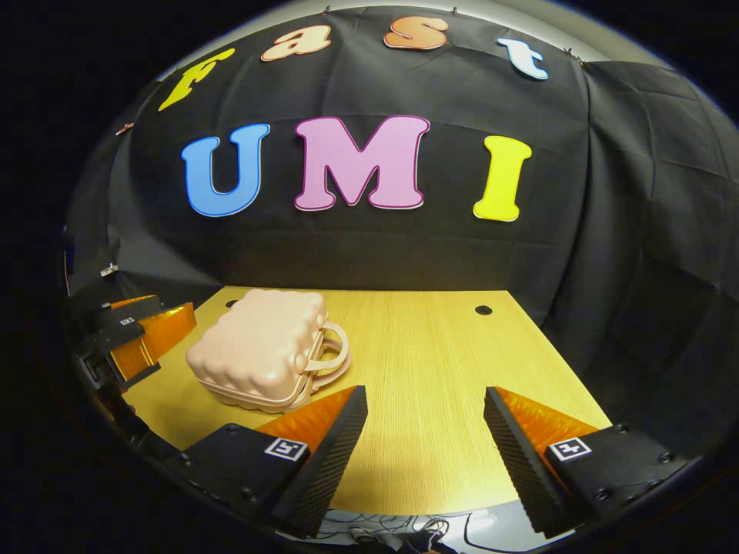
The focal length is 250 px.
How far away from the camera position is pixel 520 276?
786 millimetres

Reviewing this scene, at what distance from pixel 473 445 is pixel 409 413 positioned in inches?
5.39

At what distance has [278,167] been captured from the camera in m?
0.61

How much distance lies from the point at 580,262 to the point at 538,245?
0.20 metres

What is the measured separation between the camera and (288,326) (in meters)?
0.45

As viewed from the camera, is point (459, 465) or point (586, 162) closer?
point (459, 465)

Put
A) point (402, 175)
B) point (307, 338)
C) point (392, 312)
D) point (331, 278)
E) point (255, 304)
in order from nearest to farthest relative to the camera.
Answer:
point (307, 338) < point (255, 304) < point (402, 175) < point (392, 312) < point (331, 278)

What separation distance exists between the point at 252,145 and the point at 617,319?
1.35m

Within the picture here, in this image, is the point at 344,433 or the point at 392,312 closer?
the point at 344,433

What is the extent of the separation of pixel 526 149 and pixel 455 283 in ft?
1.88

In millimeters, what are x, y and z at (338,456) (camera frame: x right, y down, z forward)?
(-20, 93, 85)

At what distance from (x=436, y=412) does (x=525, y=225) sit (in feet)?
2.27

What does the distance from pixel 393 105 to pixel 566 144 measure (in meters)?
0.59

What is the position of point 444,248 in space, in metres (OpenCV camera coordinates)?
(0.232, -0.104, 0.741)

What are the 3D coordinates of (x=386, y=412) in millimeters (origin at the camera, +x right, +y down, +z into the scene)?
(20, 282, 394)

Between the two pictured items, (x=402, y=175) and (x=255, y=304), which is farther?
(x=402, y=175)

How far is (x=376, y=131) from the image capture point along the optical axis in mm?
560

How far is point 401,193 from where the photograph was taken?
0.65 m

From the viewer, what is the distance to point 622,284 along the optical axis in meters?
0.50

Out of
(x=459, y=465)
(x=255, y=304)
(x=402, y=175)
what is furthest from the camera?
(x=402, y=175)

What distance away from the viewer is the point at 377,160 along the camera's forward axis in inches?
23.71

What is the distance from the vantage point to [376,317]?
711 millimetres

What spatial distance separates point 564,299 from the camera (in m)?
0.76
